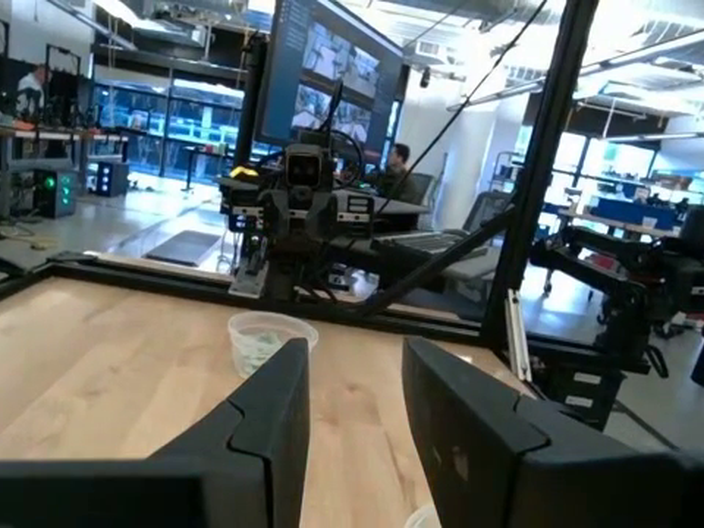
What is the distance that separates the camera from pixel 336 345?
2.211 feet

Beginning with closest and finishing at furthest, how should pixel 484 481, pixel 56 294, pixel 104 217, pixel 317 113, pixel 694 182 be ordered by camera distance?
pixel 484 481 < pixel 56 294 < pixel 317 113 < pixel 104 217 < pixel 694 182

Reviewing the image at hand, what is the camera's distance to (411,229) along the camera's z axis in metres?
1.411

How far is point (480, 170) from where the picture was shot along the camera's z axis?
463.8cm

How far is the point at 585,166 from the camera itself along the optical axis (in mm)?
5000

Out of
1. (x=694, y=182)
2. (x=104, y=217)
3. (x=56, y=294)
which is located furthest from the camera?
(x=694, y=182)

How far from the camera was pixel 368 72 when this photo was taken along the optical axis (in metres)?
1.515

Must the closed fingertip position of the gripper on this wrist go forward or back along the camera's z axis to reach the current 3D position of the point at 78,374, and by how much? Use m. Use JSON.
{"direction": "forward", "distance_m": 0.338}

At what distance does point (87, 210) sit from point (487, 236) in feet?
14.632

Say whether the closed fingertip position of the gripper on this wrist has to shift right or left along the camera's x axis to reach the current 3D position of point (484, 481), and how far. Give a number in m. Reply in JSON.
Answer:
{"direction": "right", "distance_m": 0.019}

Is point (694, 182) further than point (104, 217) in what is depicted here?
Yes

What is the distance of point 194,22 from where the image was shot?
15.687 feet

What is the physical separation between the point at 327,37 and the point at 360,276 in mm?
669

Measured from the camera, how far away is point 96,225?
3.802m

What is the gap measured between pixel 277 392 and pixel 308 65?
4.209 ft

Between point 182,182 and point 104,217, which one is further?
point 182,182

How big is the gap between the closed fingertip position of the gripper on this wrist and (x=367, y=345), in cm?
59.7

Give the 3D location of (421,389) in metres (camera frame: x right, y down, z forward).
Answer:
(0.013, 0.024, 0.093)

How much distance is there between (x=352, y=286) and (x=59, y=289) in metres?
0.545

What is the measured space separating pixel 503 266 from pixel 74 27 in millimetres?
5388

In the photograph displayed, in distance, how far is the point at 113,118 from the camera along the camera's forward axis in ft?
15.537

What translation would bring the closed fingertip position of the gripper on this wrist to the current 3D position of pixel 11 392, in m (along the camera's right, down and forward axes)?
(-0.307, 0.095, 0.287)

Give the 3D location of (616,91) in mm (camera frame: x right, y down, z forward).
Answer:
(2517, -1651, 4777)

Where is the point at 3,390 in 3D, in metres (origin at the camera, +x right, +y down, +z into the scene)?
(-0.312, 0.114, 0.394)

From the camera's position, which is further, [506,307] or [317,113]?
[317,113]

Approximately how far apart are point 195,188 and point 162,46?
5.013 ft

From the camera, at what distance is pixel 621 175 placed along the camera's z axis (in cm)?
492.6
